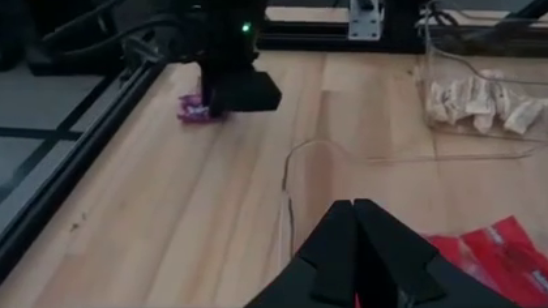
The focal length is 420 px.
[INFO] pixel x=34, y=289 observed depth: 37.2 centimetres
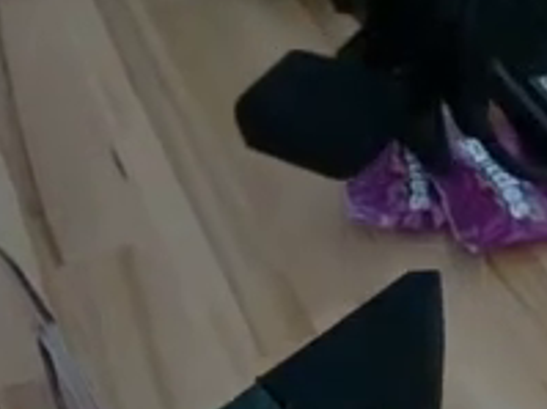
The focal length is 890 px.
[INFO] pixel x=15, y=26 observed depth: 53.4 centimetres
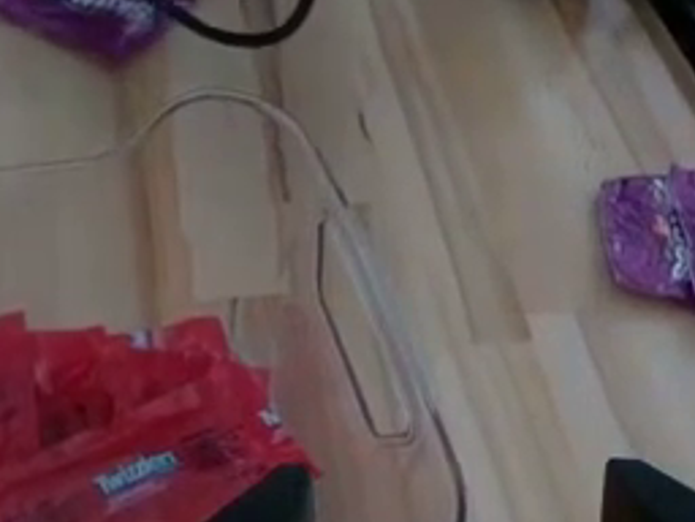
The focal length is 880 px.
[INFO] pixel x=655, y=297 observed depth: 39.3 centimetres
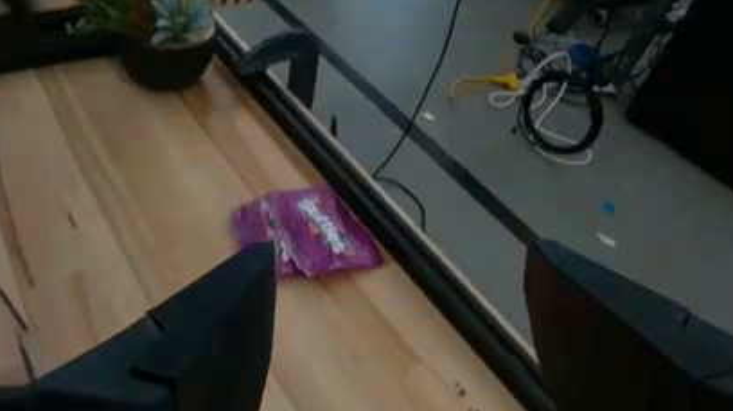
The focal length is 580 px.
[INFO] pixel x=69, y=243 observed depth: 40.8 centimetres
